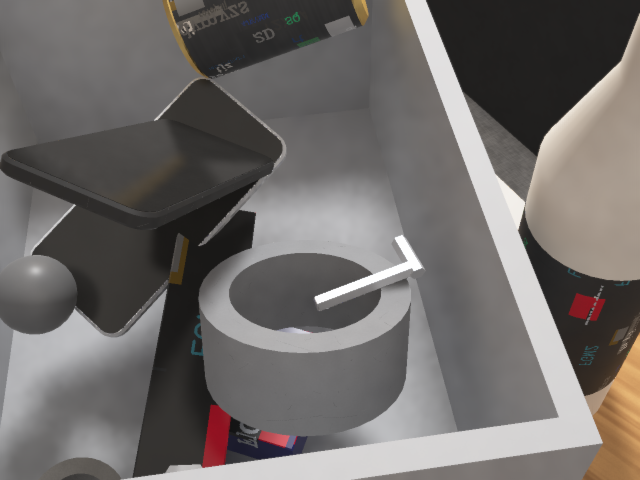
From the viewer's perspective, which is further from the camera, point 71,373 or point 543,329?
point 71,373

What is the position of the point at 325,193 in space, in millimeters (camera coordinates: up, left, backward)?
(36, -4, -593)

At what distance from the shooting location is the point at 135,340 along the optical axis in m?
0.512

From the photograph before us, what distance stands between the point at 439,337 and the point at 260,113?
0.262m

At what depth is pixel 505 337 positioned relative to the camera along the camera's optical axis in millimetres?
344

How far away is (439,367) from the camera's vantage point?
49.3 cm

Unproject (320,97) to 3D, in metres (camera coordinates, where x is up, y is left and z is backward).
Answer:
(0.118, 0.000, -0.639)

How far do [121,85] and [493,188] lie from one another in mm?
350

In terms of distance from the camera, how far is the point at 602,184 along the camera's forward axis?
322 mm

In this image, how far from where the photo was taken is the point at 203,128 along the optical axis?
18.68 inches

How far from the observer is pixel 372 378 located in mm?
360

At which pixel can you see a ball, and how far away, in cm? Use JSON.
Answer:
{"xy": [36, 294], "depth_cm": 41.6}

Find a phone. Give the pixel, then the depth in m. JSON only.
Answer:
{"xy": [138, 171], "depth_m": 0.361}

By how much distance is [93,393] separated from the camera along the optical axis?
0.488 meters

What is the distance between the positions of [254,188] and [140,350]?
136 millimetres

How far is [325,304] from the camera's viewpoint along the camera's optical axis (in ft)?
1.248

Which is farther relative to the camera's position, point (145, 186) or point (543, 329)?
point (145, 186)

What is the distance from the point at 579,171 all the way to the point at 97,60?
1.284ft

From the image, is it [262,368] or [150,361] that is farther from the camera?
[150,361]
